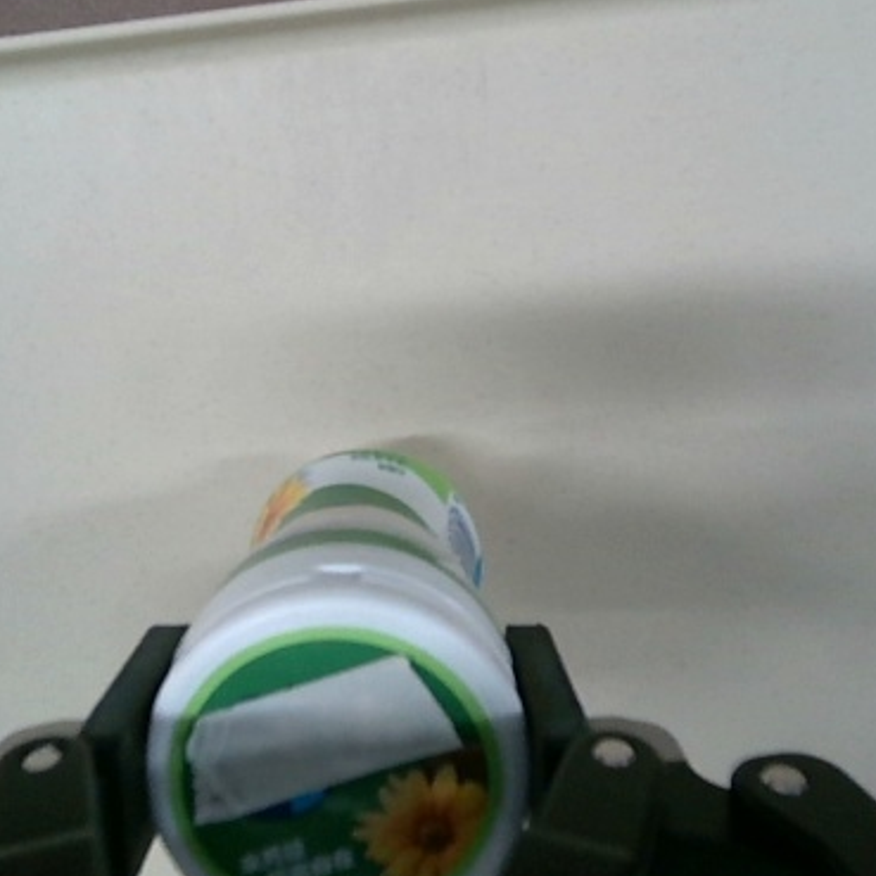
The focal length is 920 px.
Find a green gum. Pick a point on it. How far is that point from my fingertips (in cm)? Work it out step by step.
Where the fingertips would meet: at (352, 657), depth ≈ 15.5 cm
Green gum: at (338, 713), depth ≈ 12.5 cm
Ahead = object depth - fingertip depth = 12.5 - 15.5 = -3.0 cm
Right of the fingertips ≈ 0.0 cm
Down from the fingertips ≈ -0.3 cm
Straight-line distance = sqrt(ahead^2 + right^2 + down^2) = sqrt((-3.0)^2 + 0.0^2 + (-0.3)^2) = 3.0 cm
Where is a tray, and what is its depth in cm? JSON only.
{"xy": [777, 248], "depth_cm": 22.9}
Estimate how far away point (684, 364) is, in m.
0.23
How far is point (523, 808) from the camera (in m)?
0.13
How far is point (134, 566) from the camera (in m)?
0.25
